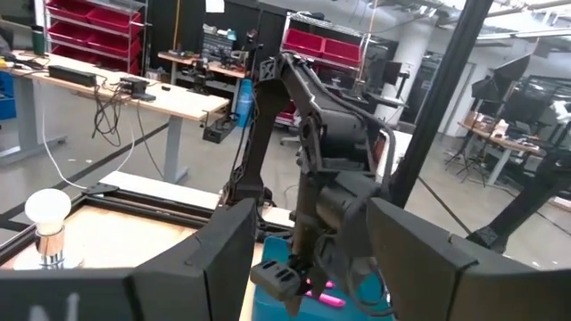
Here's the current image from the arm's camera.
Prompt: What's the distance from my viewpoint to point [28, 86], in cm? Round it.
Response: 222 centimeters

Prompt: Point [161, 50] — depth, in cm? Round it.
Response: 443 centimeters

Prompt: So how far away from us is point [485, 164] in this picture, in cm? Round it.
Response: 487 centimeters

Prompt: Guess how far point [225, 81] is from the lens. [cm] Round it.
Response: 441 centimeters

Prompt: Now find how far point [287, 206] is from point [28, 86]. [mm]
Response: 2296 millimeters

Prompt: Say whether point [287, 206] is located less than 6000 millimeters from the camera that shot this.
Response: yes

